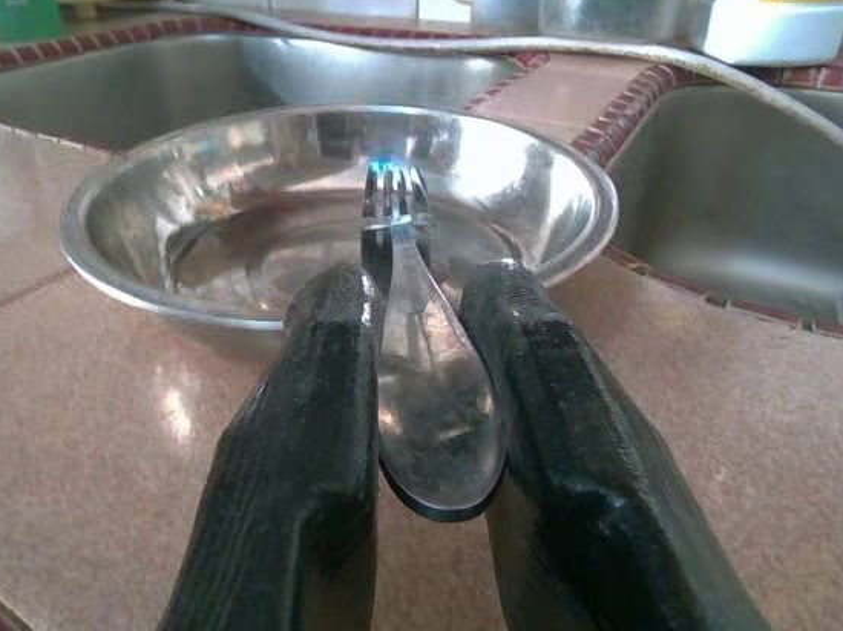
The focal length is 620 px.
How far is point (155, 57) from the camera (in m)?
0.611
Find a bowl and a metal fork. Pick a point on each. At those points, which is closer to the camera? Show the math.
Bowl: at (203, 225), depth ≈ 20.5 cm
Metal fork: at (442, 447), depth ≈ 7.6 cm
Depths: 7.6 < 20.5
Answer: metal fork
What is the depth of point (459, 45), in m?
0.493
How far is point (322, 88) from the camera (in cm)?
59.2
